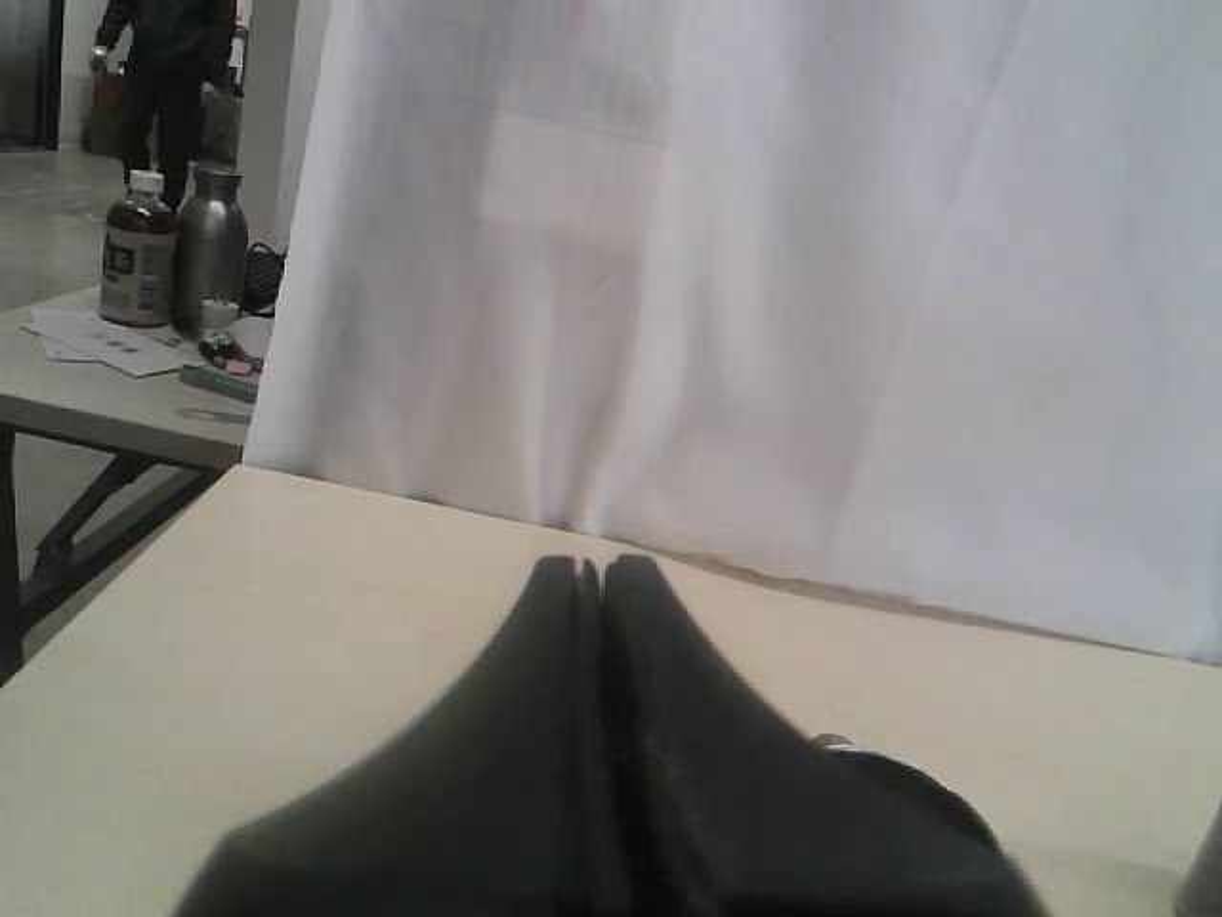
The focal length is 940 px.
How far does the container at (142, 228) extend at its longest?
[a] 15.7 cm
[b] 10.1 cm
[a]
